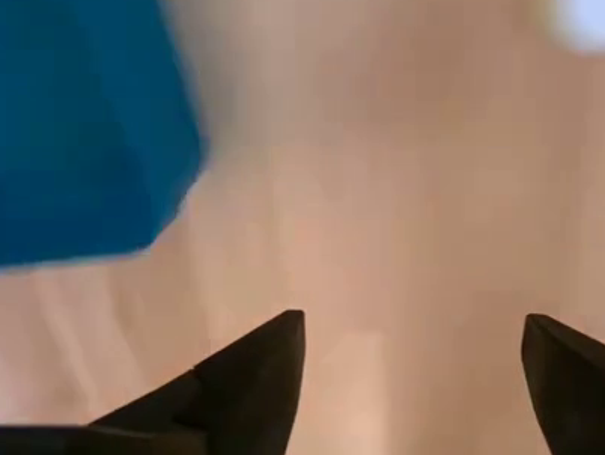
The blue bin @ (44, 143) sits 21.5 centimeters from the gripper's fingertips.
